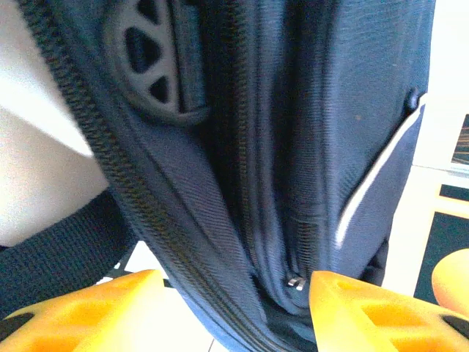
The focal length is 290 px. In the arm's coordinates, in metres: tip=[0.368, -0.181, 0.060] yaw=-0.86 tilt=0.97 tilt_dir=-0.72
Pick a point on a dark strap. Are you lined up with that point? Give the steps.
Dark strap: pixel (67, 257)
Going straight down, the gripper lands at: (217, 273)
Gap right in the image: about -0.030 m
Gap up in the image: about 0.008 m
Image right, in the arm's axes = (cos(yaw), sin(yaw)) = (cos(-0.86), sin(-0.86)) = (0.652, -0.758)
Image up, in the arm's axes = (-sin(yaw), cos(yaw)) = (0.758, 0.652)
Move = gap right * image right + gap up * image up = -0.030 * (0.652, -0.758) + 0.008 * (0.758, 0.652) = (-0.013, 0.028) m
New position = tip + move = (0.368, -0.181) + (-0.013, 0.028) = (0.355, -0.153) m
Length of the move = sqrt((-0.013)^2 + 0.028^2) = 0.031 m
Lined up (within 0.02 m)? 0.031 >= 0.02, so no
